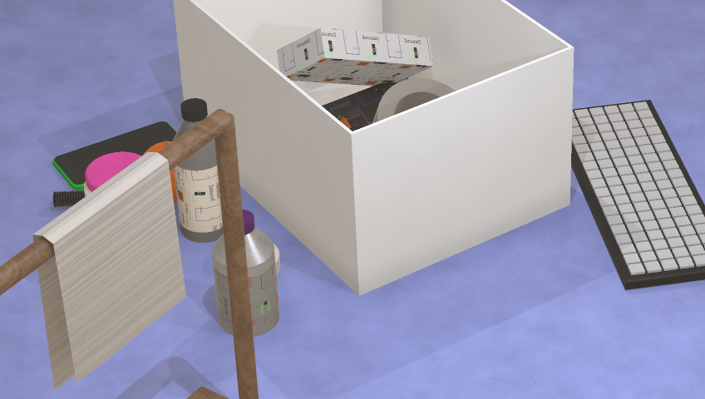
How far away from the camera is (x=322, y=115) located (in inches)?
90.43

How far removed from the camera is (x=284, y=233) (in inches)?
97.75

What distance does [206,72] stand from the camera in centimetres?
253.2

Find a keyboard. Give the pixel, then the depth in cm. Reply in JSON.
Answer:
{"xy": [639, 194], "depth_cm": 248.9}

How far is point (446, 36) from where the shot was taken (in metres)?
2.61

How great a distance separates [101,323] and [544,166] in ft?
2.38

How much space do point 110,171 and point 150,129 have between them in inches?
9.61

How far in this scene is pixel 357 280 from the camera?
7.769ft

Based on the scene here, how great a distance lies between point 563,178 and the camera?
247.6 centimetres

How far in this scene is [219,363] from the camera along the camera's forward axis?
2292mm

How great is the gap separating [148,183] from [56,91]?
900 mm

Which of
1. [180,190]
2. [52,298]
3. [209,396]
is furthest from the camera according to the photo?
[180,190]

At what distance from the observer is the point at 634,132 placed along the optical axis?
2595 millimetres

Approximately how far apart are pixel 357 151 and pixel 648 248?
0.38 m

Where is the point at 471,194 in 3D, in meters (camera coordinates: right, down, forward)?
(0.136, -0.005, 2.402)

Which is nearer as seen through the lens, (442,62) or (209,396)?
(209,396)

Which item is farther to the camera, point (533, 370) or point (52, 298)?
point (533, 370)

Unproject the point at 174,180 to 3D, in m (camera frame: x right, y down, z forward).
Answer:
(-0.212, -0.022, 2.499)
